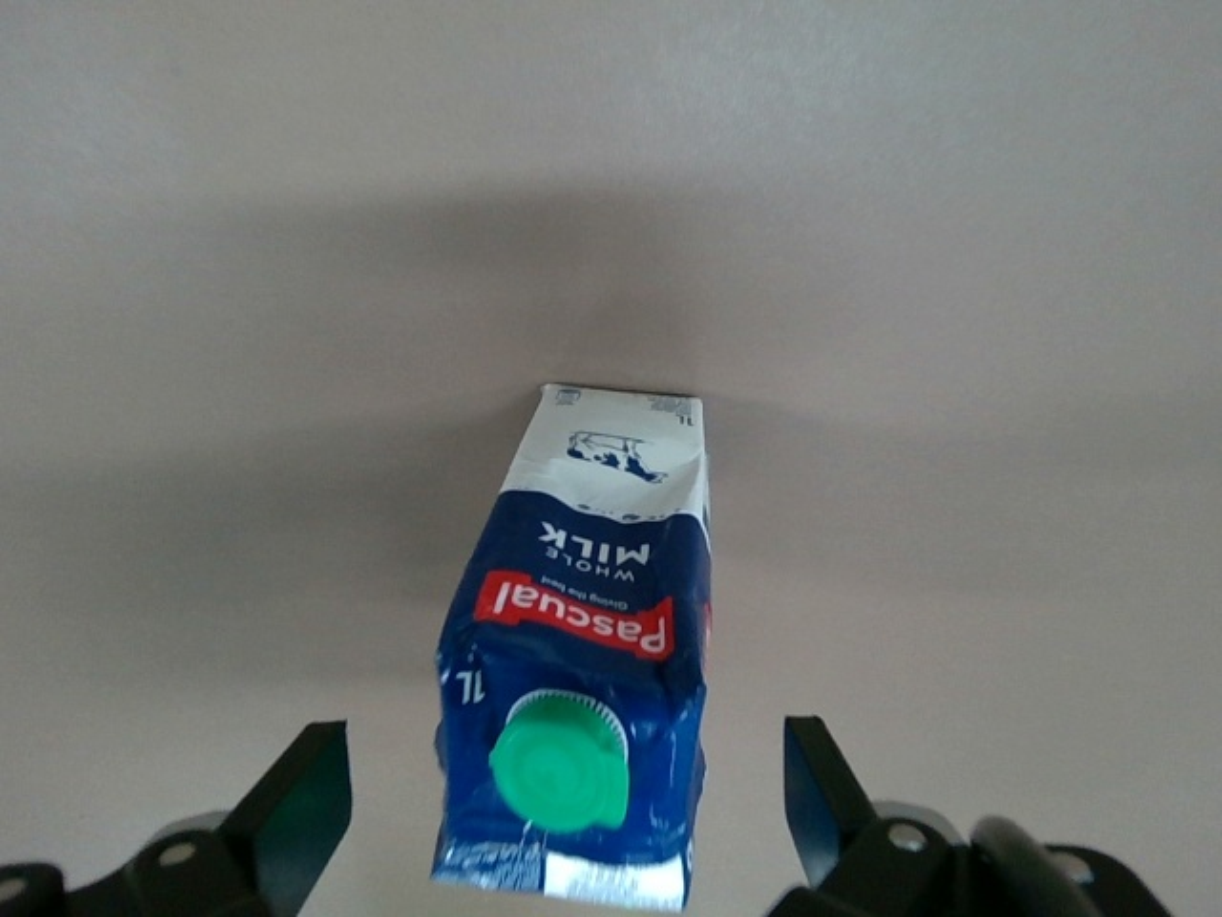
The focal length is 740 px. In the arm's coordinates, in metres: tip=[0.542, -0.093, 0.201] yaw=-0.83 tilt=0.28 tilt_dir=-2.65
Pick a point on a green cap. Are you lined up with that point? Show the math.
Green cap: at (558, 761)
Spot straight below the gripper: (575, 679)
Error right in the picture ≈ -0.003 m
Error up in the picture ≈ -0.012 m
Picture right, in the arm's axes = (cos(yaw), sin(yaw)) = (cos(-0.83), sin(-0.83)) = (0.675, -0.738)
Picture up, in the arm's axes = (-sin(yaw), cos(yaw)) = (0.738, 0.675)
Move = error right * picture right + error up * picture up = -0.003 * (0.675, -0.738) + (-0.012) * (0.738, 0.675) = (-0.011, -0.006) m
Target = tip + move = (0.542, -0.093) + (-0.011, -0.006) = (0.531, -0.099) m
Length of the move = sqrt((-0.011)^2 + (-0.006)^2) = 0.013 m
Lined up (within 0.02 m)? 0.013 < 0.02, so yes
